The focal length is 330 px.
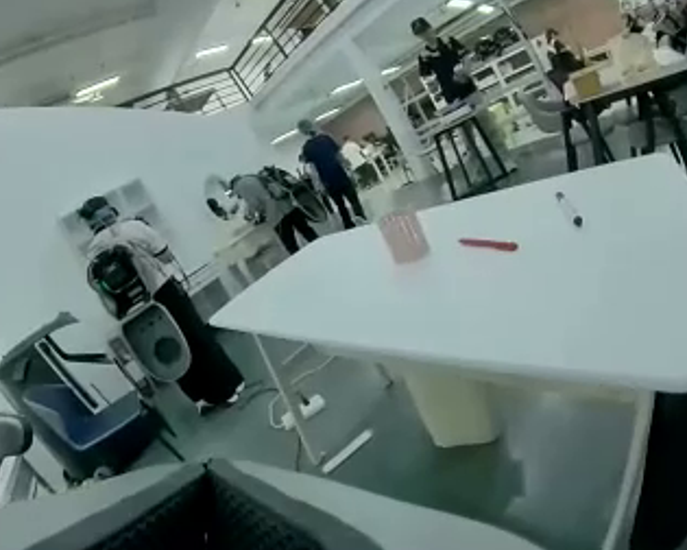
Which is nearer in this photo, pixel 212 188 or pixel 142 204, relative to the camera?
pixel 142 204

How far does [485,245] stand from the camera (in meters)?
0.658

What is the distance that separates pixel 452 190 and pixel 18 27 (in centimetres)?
657.8

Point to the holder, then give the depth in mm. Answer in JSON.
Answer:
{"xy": [402, 236], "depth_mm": 733}

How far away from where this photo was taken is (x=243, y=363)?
2445mm

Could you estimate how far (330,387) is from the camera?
1747 mm

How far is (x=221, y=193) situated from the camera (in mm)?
3798

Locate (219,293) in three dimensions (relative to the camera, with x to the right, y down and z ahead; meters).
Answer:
(-1.333, 0.198, 3.427)

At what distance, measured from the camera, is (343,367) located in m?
1.861

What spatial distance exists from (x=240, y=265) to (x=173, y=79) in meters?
5.141

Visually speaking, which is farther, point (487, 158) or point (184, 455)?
point (487, 158)

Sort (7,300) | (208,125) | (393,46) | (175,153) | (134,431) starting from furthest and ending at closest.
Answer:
1. (393,46)
2. (208,125)
3. (175,153)
4. (7,300)
5. (134,431)

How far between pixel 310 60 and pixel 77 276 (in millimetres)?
4742

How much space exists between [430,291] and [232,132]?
4497 mm

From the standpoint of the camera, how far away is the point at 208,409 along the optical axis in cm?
197.6

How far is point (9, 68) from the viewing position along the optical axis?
318.9 centimetres

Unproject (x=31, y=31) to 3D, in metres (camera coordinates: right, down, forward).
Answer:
(-4.484, -4.219, 3.036)

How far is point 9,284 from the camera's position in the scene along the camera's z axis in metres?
1.904
